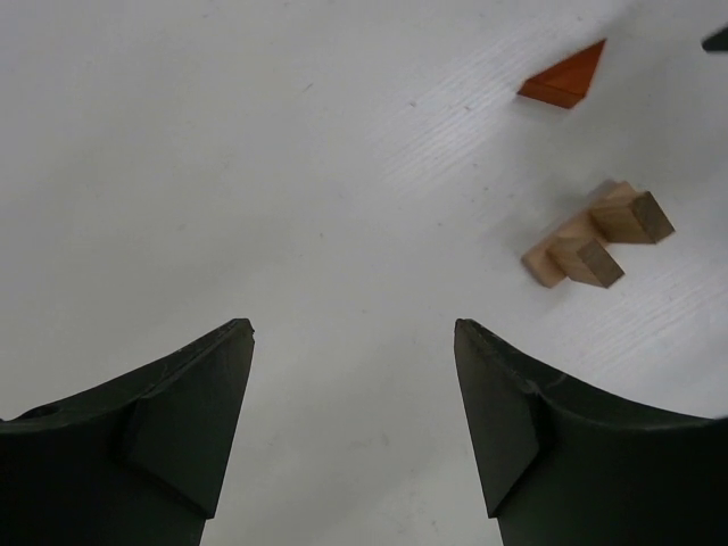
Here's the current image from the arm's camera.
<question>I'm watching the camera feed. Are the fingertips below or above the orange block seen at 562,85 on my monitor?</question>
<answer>In the picture, the fingertips are below the orange block seen at 562,85.</answer>
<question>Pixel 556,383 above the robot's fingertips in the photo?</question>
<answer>No.</answer>
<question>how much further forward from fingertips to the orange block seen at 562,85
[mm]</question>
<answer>I'd say 208 mm.</answer>
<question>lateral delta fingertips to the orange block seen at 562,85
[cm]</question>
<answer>I'd say 13.9 cm to the right.</answer>
